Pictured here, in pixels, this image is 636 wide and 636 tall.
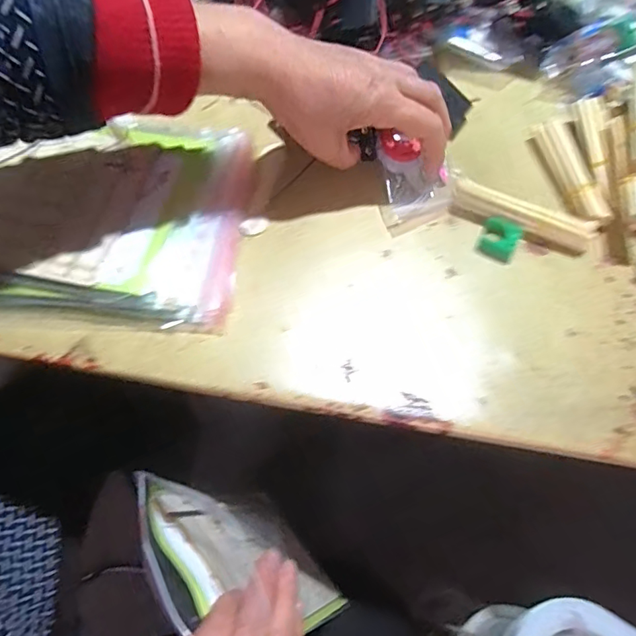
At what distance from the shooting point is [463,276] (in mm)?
359

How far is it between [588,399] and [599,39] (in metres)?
0.32

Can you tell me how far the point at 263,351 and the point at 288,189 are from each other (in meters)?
0.14

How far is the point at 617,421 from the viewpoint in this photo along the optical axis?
0.31m

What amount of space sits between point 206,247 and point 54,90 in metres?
0.13

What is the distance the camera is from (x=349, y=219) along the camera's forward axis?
380 mm

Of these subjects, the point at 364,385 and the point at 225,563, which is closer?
the point at 364,385

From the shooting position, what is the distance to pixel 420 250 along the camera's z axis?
368 mm

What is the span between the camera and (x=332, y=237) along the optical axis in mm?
373

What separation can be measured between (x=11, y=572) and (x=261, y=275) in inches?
12.97

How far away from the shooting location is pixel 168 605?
0.999 feet

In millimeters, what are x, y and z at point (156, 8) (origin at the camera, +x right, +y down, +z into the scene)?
(-89, -171, 276)

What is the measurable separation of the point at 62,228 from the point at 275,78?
0.569 feet

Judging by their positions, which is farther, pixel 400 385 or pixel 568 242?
pixel 568 242

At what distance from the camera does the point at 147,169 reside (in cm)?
37.1

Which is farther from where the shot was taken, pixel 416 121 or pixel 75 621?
pixel 75 621

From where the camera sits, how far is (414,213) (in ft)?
1.24

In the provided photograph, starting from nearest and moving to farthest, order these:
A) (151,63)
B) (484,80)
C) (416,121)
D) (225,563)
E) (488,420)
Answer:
(151,63) → (488,420) → (416,121) → (225,563) → (484,80)

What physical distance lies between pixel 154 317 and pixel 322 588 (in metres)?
0.30

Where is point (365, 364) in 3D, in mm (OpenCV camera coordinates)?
(31, 30, 325)

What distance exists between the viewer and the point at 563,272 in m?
0.36

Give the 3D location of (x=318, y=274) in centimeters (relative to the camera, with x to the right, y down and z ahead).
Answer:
(0.0, -3.1, 35.7)

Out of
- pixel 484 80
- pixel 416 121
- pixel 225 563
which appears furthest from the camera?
pixel 484 80
